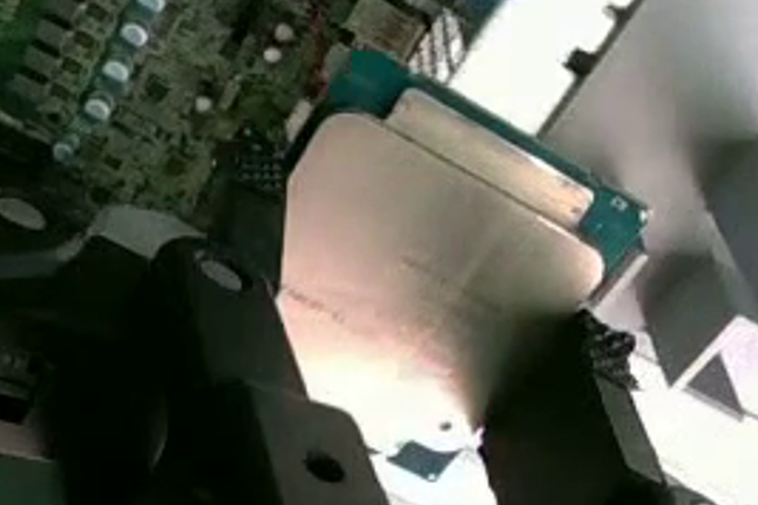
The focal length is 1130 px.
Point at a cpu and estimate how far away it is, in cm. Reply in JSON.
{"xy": [449, 268], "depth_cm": 14.6}
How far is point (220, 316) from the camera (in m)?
0.105
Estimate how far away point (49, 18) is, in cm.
35.1
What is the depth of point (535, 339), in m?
0.153
